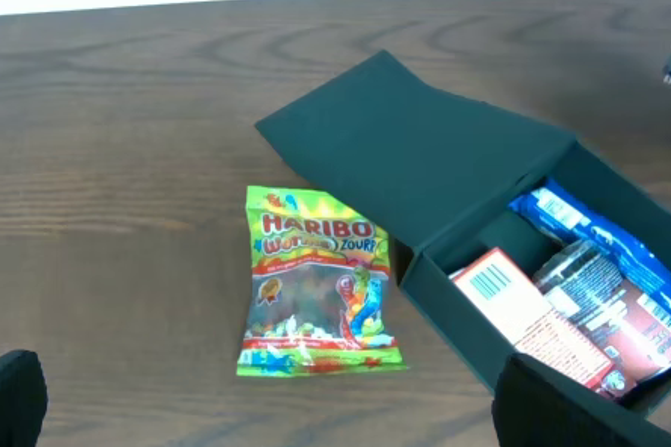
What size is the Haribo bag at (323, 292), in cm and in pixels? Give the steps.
Actual size ≈ 16.6 cm
Edge pixels: (320, 371), (329, 195)
Size in the image = sqrt((329 - 320)^2 + (371 - 195)^2) = 176 px
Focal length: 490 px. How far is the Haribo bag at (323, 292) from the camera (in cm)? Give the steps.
Distance from the camera = focal length * actual size / size in the image = 490 * 16.6 / 176 = 46.2 cm
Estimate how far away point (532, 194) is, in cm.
46.0
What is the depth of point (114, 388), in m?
0.426
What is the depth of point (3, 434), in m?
0.082
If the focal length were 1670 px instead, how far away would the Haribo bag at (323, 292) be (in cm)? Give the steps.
Distance from the camera = focal length * actual size / size in the image = 1670 * 16.6 / 176 = 157.5 cm
